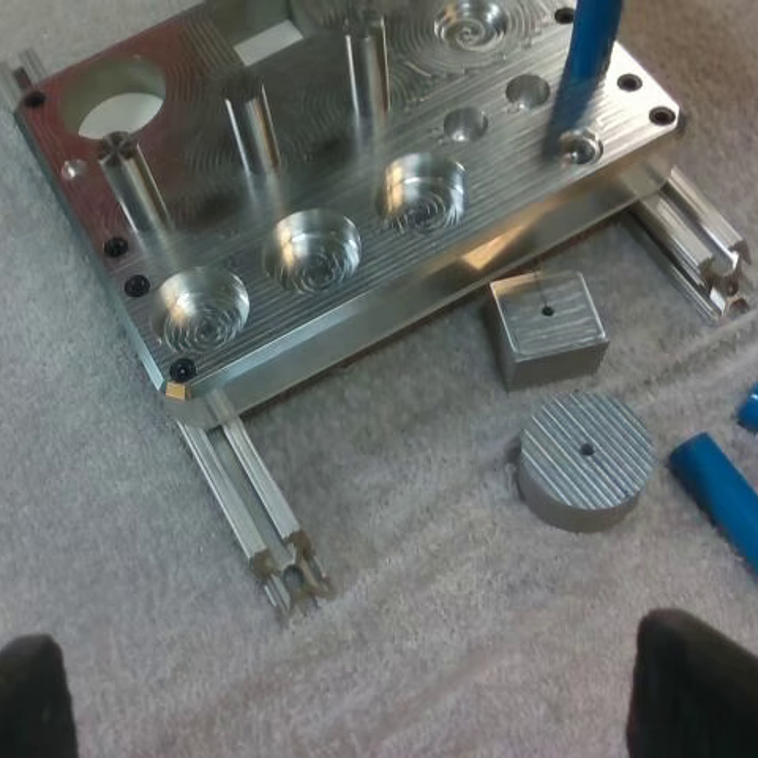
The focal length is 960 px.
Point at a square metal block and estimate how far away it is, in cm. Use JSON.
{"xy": [547, 327], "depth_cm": 39.6}
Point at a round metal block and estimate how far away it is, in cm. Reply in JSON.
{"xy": [588, 458], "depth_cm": 37.1}
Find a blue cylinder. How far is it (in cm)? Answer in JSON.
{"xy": [700, 465], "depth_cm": 37.9}
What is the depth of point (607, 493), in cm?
36.5
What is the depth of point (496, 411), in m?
0.414
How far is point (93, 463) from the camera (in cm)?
42.5
